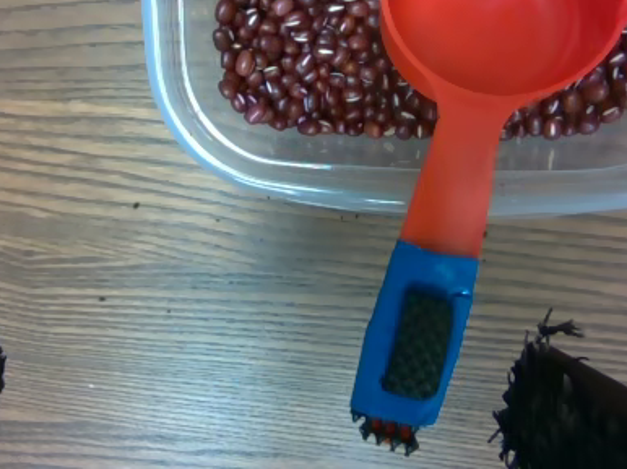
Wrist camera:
How far forward until the jaws are level with the scoop? -> 0.093 m.
sideways offset the scoop vs gripper -> 0.074 m to the right.
